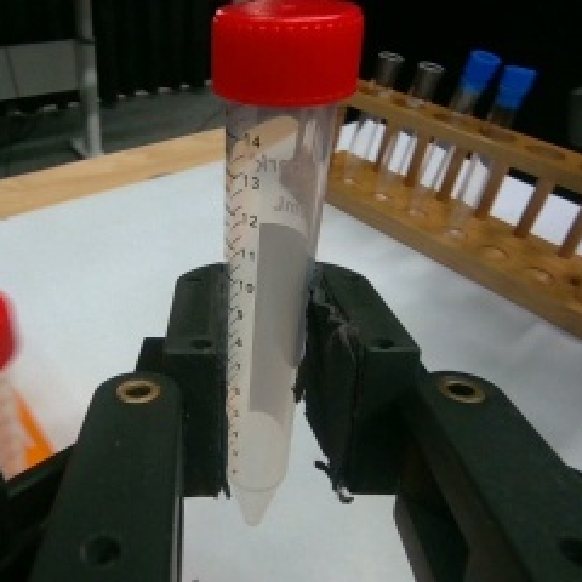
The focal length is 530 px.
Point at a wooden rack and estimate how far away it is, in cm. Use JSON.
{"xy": [573, 289], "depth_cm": 31.9}
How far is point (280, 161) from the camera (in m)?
0.070
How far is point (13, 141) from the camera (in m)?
1.896
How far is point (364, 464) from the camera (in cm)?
7.4
